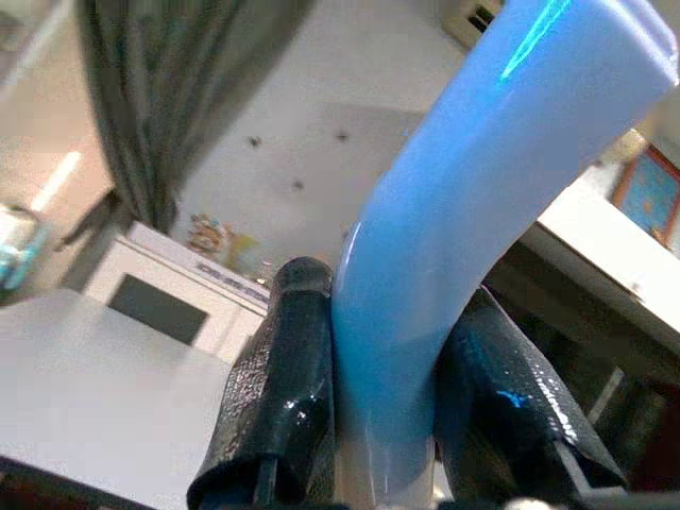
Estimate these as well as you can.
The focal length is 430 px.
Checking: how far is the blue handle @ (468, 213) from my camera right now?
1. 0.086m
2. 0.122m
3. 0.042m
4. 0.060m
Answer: 4
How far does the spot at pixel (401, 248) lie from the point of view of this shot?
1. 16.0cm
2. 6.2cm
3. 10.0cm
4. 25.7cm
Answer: 2
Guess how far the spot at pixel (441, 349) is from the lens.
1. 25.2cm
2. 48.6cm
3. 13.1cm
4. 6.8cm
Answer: 4
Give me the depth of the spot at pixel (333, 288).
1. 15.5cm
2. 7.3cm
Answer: 2
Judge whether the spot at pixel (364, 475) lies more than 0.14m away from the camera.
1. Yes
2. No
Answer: 2
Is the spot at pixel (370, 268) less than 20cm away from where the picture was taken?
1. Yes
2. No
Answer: 1
